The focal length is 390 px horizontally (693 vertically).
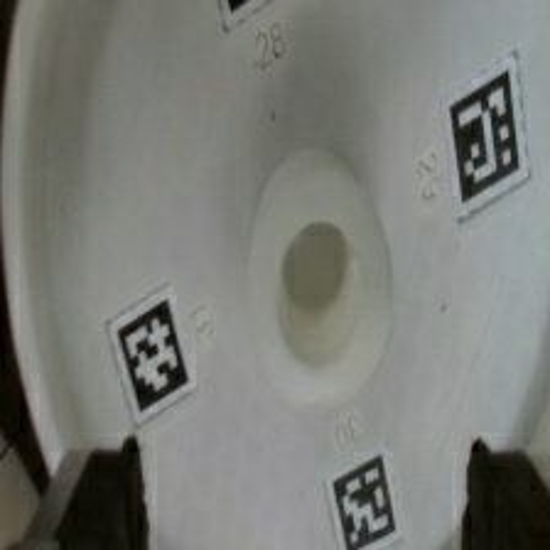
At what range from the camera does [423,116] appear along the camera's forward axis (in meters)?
0.131

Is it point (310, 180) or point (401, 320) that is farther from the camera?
point (401, 320)

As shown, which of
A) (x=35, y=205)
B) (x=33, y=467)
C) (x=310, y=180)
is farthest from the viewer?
(x=33, y=467)

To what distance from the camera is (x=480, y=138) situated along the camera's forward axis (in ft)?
0.434

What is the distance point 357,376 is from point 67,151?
105mm

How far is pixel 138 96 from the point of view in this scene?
13.0 centimetres

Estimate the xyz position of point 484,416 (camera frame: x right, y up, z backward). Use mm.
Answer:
(78, -31, -148)

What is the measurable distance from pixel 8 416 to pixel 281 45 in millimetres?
130

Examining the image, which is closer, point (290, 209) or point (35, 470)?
point (290, 209)

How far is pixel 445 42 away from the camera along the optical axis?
128mm

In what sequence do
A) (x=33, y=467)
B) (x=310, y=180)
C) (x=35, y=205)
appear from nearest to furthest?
1. (x=310, y=180)
2. (x=35, y=205)
3. (x=33, y=467)

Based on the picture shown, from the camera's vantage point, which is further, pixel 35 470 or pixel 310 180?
pixel 35 470

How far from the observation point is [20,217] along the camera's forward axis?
0.128 metres

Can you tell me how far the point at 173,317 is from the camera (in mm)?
141

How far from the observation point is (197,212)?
0.135 meters

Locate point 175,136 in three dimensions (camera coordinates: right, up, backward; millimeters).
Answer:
(-35, 26, -132)

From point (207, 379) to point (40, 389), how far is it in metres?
0.056

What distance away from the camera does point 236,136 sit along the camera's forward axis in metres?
0.132

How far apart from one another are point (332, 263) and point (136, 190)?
2.75 inches

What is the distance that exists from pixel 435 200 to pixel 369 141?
2.6 centimetres

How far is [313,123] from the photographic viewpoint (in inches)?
5.17

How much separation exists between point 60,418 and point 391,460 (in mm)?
122

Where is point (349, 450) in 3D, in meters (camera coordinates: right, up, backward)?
(0.027, -0.039, -0.150)
